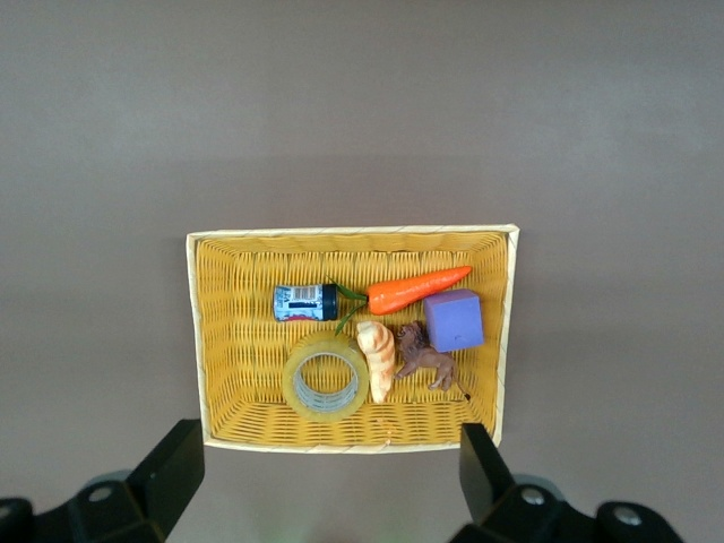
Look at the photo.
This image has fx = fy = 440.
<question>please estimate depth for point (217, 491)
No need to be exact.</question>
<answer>I'd estimate 63cm.</answer>
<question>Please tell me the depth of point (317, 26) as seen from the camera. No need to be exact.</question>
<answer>Around 52cm.</answer>
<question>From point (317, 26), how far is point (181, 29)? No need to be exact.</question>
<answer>Close to 16cm.</answer>
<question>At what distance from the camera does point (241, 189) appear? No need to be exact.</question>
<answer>56cm.</answer>
